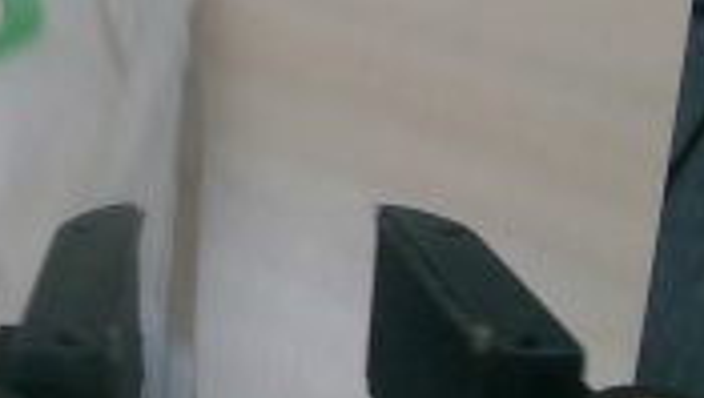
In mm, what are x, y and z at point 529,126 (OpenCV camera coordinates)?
(44, -18, 237)

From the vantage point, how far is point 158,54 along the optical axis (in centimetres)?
21.0

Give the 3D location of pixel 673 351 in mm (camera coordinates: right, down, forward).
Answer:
(328, 161, 993)

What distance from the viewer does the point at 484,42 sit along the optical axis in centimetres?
24.5

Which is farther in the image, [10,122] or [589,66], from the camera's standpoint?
[589,66]

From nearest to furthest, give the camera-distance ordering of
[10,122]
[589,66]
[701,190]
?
[10,122]
[589,66]
[701,190]

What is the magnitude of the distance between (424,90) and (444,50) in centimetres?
1.4

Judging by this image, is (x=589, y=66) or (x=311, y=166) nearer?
(x=311, y=166)

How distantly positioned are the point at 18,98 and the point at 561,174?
0.14 meters

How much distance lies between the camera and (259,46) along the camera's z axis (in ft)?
0.75

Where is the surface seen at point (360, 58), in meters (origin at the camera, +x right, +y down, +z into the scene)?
(0.001, -0.037, 0.235)

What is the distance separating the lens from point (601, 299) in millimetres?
221

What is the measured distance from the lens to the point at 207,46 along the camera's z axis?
0.23 meters

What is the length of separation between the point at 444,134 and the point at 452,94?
0.040ft

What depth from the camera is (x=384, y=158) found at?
224mm

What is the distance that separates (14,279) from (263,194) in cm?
6.3

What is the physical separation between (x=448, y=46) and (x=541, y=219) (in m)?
0.05

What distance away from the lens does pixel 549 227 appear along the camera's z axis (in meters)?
0.23

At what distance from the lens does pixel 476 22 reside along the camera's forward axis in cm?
24.7

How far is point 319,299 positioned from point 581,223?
69 millimetres

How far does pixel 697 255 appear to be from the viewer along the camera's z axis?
1047mm

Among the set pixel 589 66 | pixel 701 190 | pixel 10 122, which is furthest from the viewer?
pixel 701 190

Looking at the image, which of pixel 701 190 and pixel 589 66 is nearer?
pixel 589 66
